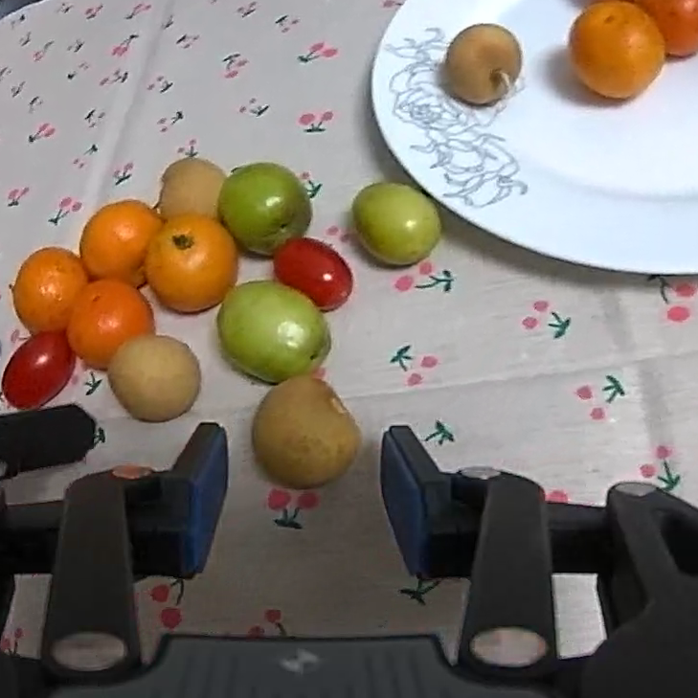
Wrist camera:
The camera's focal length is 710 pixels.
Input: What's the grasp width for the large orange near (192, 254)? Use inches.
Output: About 1.2 in across.
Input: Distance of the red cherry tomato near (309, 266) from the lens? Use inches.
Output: Roughly 8.5 in.
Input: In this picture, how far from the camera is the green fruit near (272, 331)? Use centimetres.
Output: Roughly 20.1 cm.
